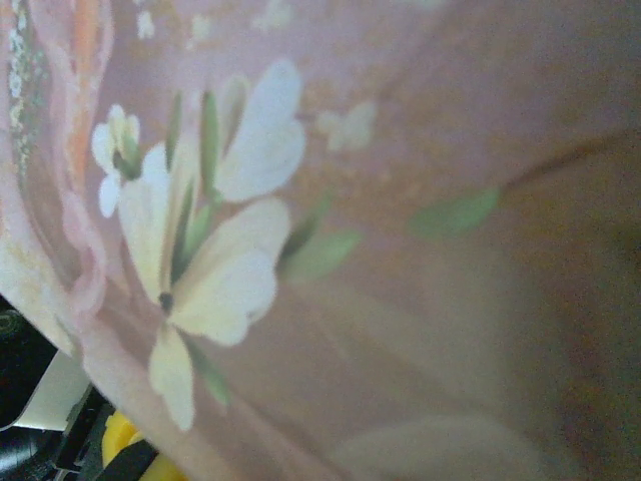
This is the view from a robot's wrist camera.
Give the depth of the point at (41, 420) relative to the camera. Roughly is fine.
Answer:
13 centimetres
